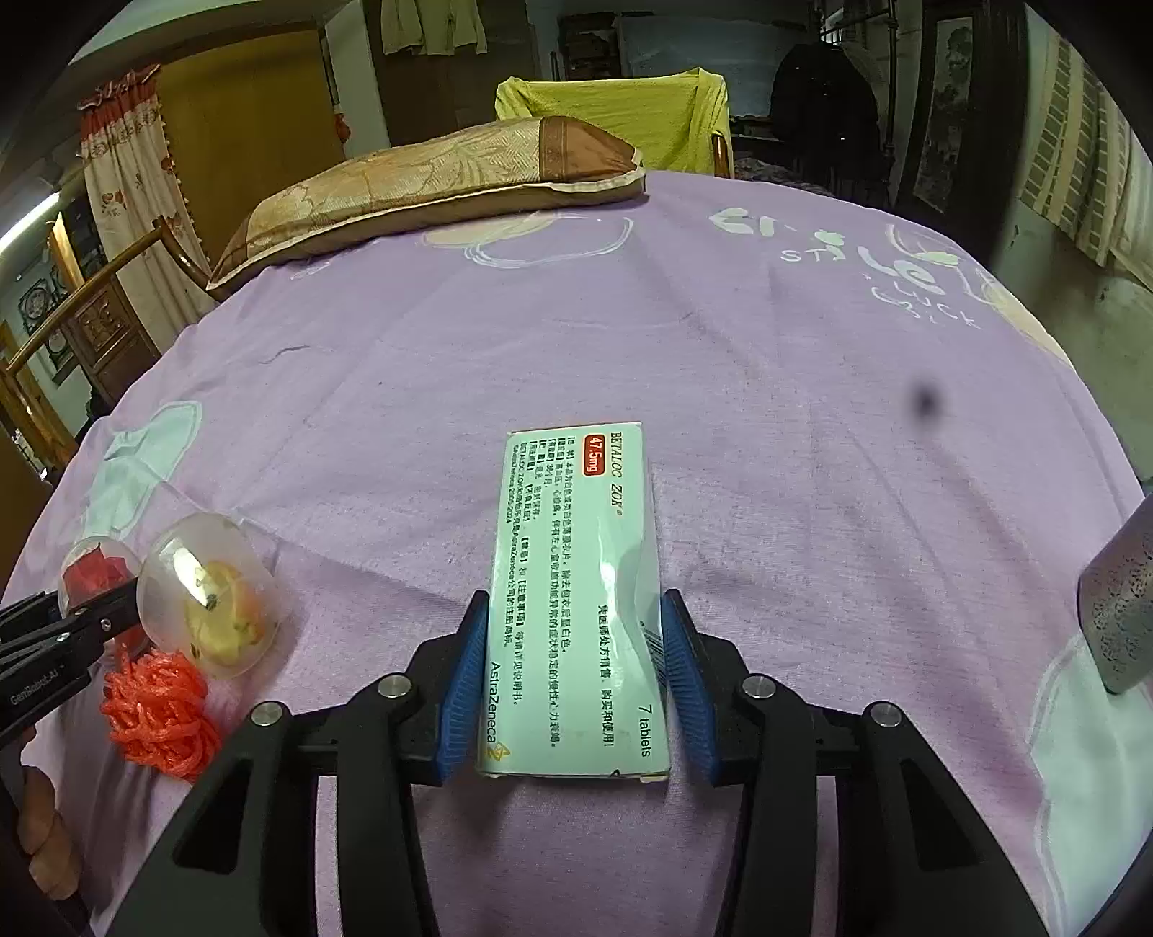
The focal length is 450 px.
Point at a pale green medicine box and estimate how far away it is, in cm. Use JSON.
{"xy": [577, 548], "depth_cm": 11.2}
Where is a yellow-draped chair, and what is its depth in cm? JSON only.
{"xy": [635, 109], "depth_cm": 75.4}
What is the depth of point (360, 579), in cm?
13.6
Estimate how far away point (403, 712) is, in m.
0.069
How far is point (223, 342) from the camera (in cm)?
30.1
